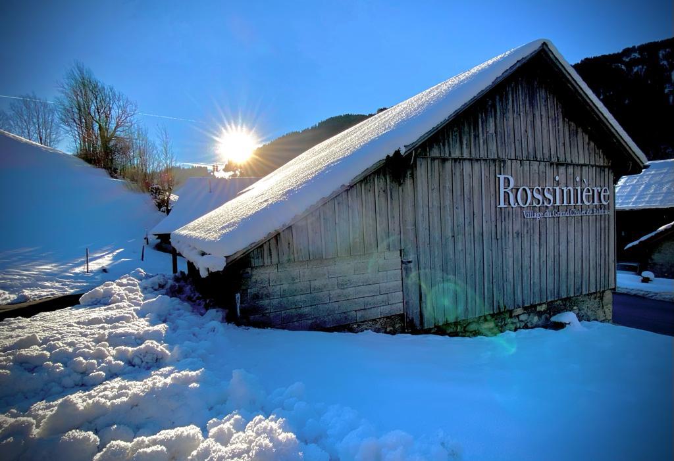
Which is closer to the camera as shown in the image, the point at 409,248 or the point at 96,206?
the point at 409,248

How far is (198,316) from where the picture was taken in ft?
16.0

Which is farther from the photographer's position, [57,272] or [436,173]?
[57,272]

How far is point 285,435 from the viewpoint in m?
2.18

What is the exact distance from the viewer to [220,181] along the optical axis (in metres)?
27.8

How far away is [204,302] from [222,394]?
3894 millimetres

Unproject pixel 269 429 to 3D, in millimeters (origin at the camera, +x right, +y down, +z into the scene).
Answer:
(-480, 1414, 2234)

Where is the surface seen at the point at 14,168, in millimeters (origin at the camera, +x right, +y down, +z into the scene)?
(-32446, -6284, 31578)

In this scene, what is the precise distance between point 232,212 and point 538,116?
7350 millimetres

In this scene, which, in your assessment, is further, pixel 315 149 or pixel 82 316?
pixel 315 149

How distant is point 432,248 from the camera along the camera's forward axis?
20.1 ft

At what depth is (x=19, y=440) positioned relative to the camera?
2076 millimetres

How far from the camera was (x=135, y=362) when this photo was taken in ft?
10.6

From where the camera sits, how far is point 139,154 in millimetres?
38969

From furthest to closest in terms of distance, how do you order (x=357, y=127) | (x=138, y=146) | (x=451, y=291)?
(x=138, y=146) → (x=357, y=127) → (x=451, y=291)

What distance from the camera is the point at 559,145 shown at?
767cm

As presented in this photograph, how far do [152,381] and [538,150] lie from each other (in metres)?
8.45

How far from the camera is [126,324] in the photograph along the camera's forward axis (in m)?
4.17

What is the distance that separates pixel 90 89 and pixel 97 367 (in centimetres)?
4577

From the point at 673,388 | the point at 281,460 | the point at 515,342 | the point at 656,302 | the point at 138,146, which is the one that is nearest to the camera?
the point at 281,460

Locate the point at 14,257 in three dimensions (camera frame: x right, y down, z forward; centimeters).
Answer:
(-1809, 152, 1764)

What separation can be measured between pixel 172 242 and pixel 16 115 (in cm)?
4981

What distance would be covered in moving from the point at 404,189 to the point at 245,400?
435 cm
